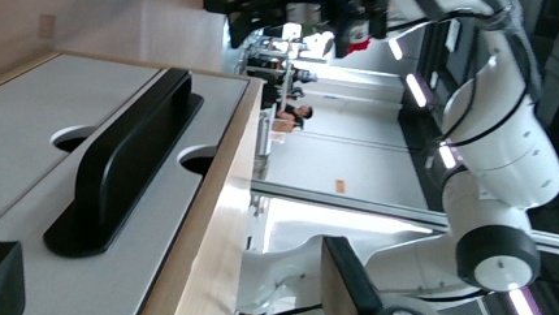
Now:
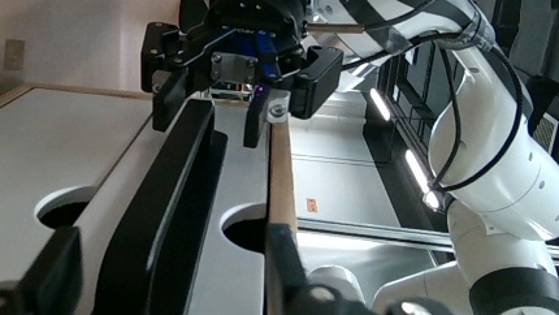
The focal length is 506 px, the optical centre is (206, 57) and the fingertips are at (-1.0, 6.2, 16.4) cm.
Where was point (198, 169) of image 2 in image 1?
[172, 119]
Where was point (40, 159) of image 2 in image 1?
[60, 107]
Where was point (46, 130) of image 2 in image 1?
[66, 87]
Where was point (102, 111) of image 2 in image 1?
[113, 74]
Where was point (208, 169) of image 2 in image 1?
[181, 120]
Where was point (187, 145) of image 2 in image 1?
[157, 97]
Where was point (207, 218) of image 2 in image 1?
[169, 151]
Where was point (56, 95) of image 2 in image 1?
[80, 61]
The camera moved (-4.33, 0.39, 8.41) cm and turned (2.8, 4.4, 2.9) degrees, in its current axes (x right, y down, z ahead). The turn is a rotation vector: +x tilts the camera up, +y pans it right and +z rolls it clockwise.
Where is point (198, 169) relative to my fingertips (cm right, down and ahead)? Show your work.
Match in image 1: (172, 119)
Lens distortion: small
With the camera's turn undone = (172, 119) rotated by (-2.8, -4.4, -2.9) degrees = (136, 148)
Disparity in x = 136 − 198 = -62 px
Pixels from centre = 136 − 206 = -70 px
Depth = (focal length × move right − pixels from centre × move ahead) ÷ disparity = (506 × (-4.33) − (-70) × 8.41) ÷ (-62) = (-2190.98 − (-588.7)) ÷ (-62) = -1602.28 ÷ (-62) = 25.8 cm
Right of the camera = (x − centre x) × depth ÷ focal length = (198 − 206) × 25.8 ÷ 506 = -0.4 cm
Down from the camera = (y − centre y) × depth ÷ focal length = (169 − 57) × 25.8 ÷ 506 = 5.7 cm
From the fingertips = (right, down, depth) − fingertips = (-0.4, 5.7, 25.8) − (-1.0, 6.2, 16.4) = (0.6, -0.5, 9.4) cm
Between the fingers? no
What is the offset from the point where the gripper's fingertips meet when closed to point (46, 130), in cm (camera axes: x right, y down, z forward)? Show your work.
Match in image 1: (66, 87)
Lens distortion: small
With the camera's turn undone = (66, 87) rotated by (-2.8, -4.4, -2.9) degrees = (25, 121)
Disparity in x = 25 − 46 = -21 px
Pixels from centre = 25 − 206 = -181 px
Depth = (focal length × move right − pixels from centre × move ahead) ÷ disparity = (506 × (-4.33) − (-181) × 8.41) ÷ (-21) = (-2190.98 − (-1522.21)) ÷ (-21) = -668.77 ÷ (-21) = 31.8 cm
Right of the camera = (x − centre x) × depth ÷ focal length = (46 − 206) × 31.8 ÷ 506 = -10.1 cm
Down from the camera = (y − centre y) × depth ÷ focal length = (130 − 57) × 31.8 ÷ 506 = 4.6 cm
From the fingertips = (right, down, depth) − fingertips = (-10.1, 4.6, 31.8) − (-1.0, 6.2, 16.4) = (-9.1, -1.6, 15.4) cm
Between the fingers? no
